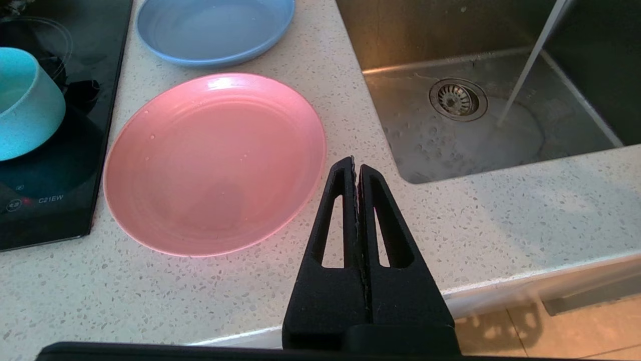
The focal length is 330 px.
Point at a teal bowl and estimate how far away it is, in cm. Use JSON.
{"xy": [27, 115], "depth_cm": 29.2}
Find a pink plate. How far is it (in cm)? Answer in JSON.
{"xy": [215, 163], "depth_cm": 31.6}
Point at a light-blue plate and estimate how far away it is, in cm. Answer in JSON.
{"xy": [215, 30], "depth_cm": 42.8}
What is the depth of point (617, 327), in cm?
81.2
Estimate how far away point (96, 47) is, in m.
0.41
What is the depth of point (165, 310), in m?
0.25
